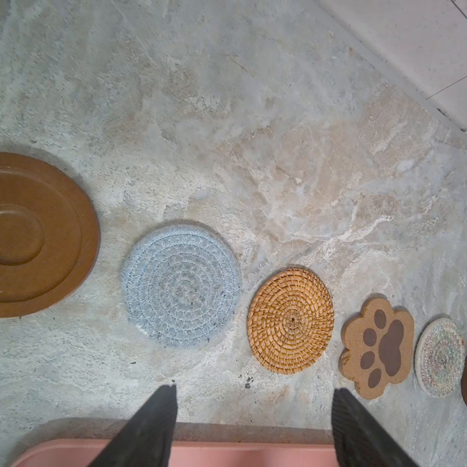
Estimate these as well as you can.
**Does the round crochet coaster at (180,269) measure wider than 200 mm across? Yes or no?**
No.

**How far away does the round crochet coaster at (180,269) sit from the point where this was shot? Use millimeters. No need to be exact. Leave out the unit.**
234

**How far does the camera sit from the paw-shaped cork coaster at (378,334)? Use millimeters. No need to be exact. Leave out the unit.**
325

